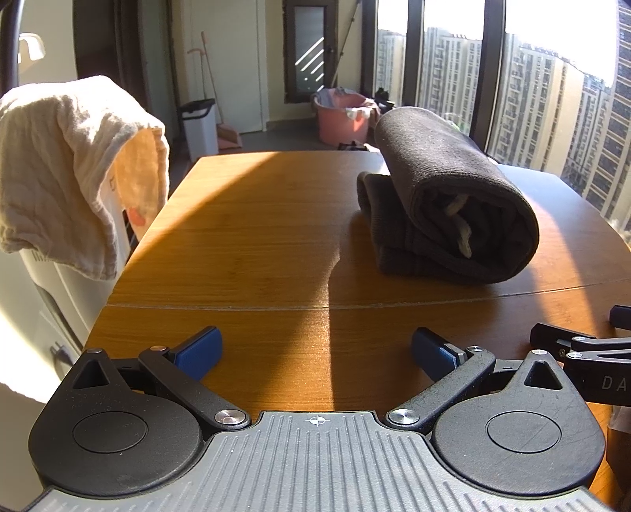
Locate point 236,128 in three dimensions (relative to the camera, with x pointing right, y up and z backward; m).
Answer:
(-0.680, 1.110, -2.210)

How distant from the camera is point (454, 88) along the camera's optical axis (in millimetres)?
1322

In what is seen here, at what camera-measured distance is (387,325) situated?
7.41 inches

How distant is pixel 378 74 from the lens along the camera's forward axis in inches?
80.86

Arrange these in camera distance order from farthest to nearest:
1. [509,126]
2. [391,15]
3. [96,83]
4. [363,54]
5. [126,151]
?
[363,54] → [391,15] → [509,126] → [126,151] → [96,83]

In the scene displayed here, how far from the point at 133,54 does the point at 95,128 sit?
1440 millimetres

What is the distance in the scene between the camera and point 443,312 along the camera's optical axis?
0.641 ft

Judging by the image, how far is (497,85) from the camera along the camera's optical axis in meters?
1.019

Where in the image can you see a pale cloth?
(71, 169)

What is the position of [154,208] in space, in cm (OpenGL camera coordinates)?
(-18.1, 5.9, -28.5)

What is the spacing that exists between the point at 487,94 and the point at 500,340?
1.398 meters

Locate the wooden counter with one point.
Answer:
(256, 236)

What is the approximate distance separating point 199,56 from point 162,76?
0.321m

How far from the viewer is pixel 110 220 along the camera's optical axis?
0.650 ft

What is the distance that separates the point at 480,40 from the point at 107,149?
1.634 m

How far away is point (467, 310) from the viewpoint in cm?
19.6

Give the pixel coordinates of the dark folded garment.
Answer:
[450, 193]

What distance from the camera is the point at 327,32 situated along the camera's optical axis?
1.888 meters

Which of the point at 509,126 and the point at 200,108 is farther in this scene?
the point at 200,108

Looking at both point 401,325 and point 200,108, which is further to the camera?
point 200,108
